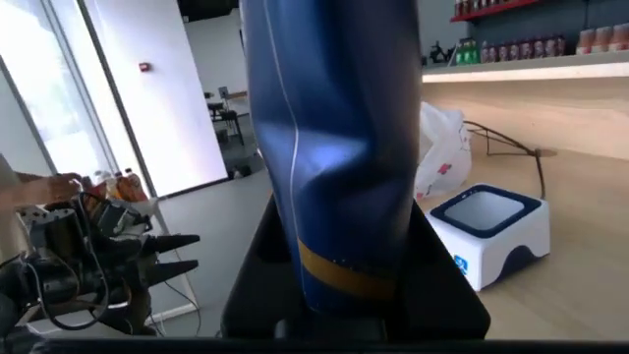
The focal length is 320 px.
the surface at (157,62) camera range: 3.277 meters
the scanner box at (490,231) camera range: 0.359 meters
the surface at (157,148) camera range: 3.444 meters
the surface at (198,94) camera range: 3.445 meters
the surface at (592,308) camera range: 0.319 meters
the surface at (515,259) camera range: 0.375 meters
